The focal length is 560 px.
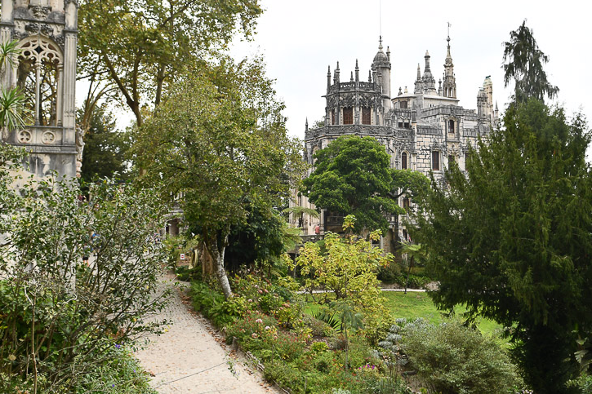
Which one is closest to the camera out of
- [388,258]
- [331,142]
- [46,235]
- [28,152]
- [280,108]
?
[46,235]

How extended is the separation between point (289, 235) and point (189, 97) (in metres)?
8.71

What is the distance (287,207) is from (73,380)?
2463cm

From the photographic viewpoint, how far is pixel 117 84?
22.7 metres

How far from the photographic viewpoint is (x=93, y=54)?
22.1 meters

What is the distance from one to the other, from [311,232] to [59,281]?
4080 cm

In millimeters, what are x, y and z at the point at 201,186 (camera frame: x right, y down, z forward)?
(-2716, -311, 16421)

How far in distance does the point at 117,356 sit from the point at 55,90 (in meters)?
8.33

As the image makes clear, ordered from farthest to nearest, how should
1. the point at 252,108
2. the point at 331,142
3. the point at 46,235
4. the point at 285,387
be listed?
the point at 331,142
the point at 252,108
the point at 285,387
the point at 46,235

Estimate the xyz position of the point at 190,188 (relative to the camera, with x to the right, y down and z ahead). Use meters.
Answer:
(-3.01, -0.26, 16.36)

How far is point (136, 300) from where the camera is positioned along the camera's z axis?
24.6ft

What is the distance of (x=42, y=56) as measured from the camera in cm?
1357

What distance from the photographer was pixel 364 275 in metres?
15.2

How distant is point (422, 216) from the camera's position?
1255 centimetres

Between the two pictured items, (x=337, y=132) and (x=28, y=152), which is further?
(x=337, y=132)

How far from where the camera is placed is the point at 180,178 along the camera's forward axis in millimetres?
16193

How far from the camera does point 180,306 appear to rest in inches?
703

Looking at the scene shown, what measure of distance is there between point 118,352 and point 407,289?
2676 centimetres

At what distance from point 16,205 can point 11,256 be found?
0.70 m

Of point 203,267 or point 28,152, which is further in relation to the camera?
point 203,267

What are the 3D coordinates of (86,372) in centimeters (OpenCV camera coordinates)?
(-271, 228, 756)

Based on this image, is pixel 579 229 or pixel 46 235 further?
pixel 579 229

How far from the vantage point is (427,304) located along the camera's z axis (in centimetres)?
2830
